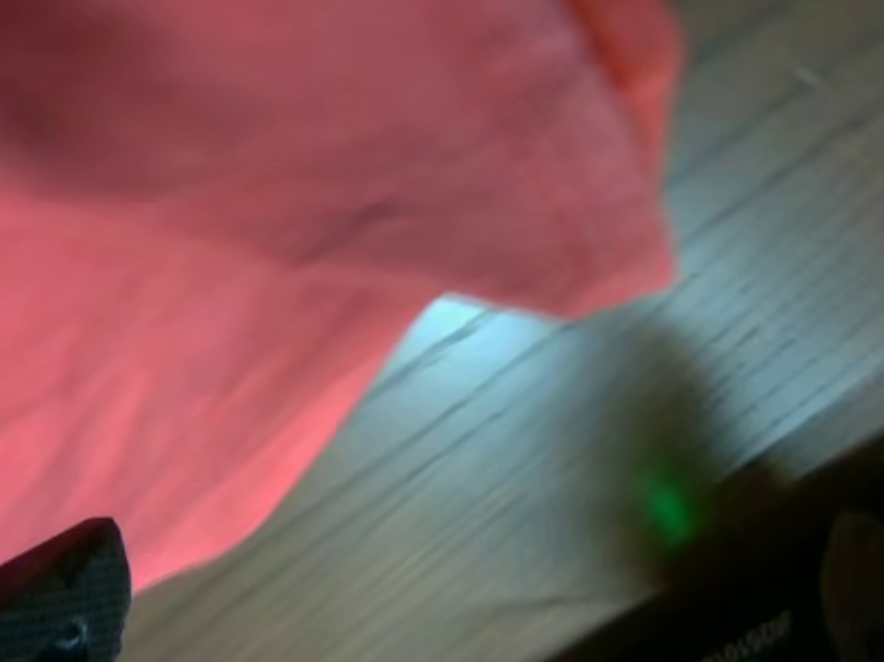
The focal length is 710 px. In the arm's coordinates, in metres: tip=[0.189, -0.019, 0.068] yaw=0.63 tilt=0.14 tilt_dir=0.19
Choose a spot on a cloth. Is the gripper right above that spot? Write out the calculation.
Cloth: at (166, 143)
Where the gripper would land: (426, 294)
Error right in the picture ≈ -0.053 m
Error up in the picture ≈ 0.037 m
Picture right, in the arm's axes = (cos(yaw), sin(yaw)) = (cos(0.63), sin(0.63)) = (0.808, 0.589)
Picture up, in the arm's axes = (-sin(yaw), cos(yaw)) = (-0.589, 0.808)
Move = error right * picture right + error up * picture up = -0.053 * (0.808, 0.589) + 0.037 * (-0.589, 0.808) = (-0.065, -0.001) m
Goal = tip + move = (0.189, -0.019) + (-0.065, -0.001) = (0.124, -0.020) m
Distance to move = sqrt((-0.065)^2 + (-0.001)^2) = 0.065 m
Lined up (within 0.02 m)? 0.065 >= 0.02, so no
